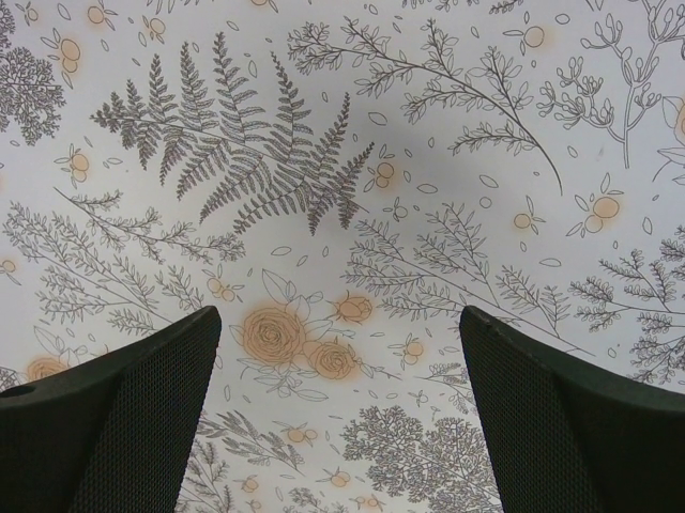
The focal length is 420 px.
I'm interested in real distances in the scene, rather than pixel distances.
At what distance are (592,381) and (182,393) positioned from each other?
0.10 metres

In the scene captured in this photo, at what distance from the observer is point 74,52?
22.4cm

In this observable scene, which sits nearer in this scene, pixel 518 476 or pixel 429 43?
pixel 518 476

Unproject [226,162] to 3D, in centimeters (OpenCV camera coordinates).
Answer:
(-6.5, -5.5, 23.4)

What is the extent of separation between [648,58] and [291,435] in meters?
0.30

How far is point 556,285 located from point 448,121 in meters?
0.11

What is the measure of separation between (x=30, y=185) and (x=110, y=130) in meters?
0.07

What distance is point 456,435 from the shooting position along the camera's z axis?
0.27 m

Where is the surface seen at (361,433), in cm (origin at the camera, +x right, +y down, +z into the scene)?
(1.2, 11.6, 28.3)

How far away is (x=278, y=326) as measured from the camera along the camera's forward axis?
0.864 feet

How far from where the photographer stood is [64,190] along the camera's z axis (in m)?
0.25

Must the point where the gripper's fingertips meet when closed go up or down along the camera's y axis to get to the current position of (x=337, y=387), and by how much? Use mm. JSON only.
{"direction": "down", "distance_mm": 63}

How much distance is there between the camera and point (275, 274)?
0.827 ft

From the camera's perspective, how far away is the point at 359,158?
0.738 ft

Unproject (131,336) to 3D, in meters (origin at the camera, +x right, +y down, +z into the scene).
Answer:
(-0.141, 0.050, 0.279)

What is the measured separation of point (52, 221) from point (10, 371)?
12.9cm

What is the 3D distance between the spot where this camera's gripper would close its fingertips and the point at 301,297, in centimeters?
10.9

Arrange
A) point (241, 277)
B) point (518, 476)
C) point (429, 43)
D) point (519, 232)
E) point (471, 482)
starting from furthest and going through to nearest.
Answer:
point (471, 482) > point (241, 277) > point (519, 232) > point (429, 43) > point (518, 476)

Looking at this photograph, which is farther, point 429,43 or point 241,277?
point 241,277

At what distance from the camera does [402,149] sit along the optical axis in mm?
221

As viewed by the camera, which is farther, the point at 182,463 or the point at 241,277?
the point at 241,277

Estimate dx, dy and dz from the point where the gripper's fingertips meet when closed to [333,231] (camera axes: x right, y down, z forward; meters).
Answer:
(-0.004, -0.036, 0.090)

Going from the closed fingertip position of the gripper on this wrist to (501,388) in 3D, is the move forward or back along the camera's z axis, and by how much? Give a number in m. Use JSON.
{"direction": "back", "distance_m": 0.038}

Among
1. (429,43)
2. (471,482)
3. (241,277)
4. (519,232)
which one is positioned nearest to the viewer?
(429,43)

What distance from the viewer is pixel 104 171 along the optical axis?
24.3 cm

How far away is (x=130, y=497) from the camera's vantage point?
87mm

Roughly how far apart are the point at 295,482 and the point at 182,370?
231 mm
